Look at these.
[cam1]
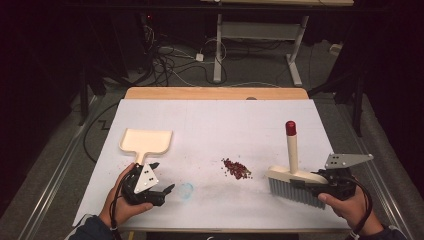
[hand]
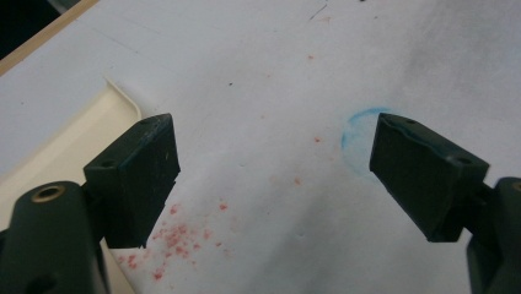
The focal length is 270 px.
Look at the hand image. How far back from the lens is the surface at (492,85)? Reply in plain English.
Around 0.152 m.
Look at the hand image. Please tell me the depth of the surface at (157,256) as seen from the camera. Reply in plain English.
Estimated at 0.152 m.
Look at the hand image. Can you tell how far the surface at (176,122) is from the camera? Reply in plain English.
0.200 m from the camera.
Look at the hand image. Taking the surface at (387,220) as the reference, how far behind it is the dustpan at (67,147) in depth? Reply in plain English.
That's about 0.081 m.
